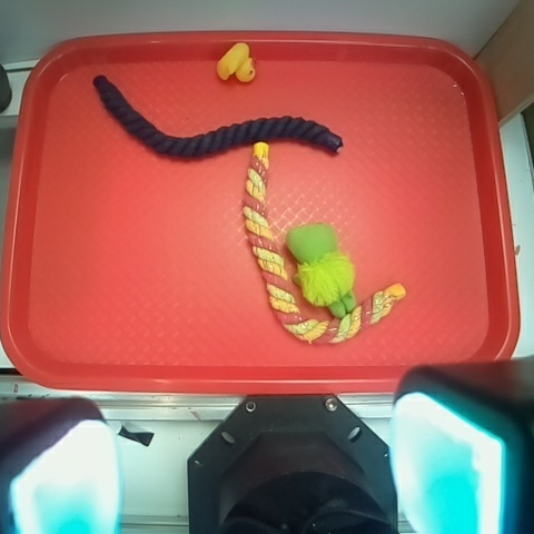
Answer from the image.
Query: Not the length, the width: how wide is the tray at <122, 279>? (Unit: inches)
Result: Approx. 16.1 inches
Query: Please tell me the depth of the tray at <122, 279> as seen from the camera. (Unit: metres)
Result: Approx. 0.292 metres
